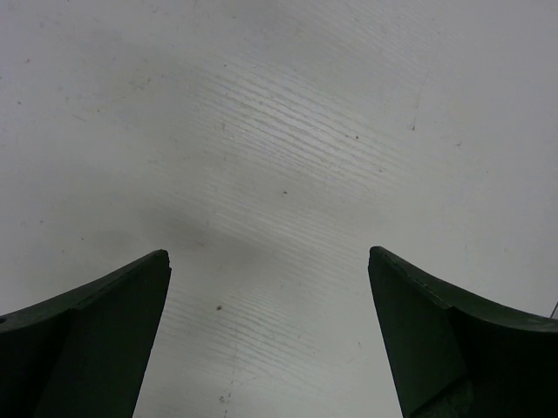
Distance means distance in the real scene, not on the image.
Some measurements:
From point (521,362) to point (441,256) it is 21.1cm.
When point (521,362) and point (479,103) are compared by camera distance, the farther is point (479,103).
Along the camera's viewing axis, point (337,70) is 22.1cm out.
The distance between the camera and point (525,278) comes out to 26.4cm.
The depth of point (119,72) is 20.0cm.
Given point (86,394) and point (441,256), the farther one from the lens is point (441,256).
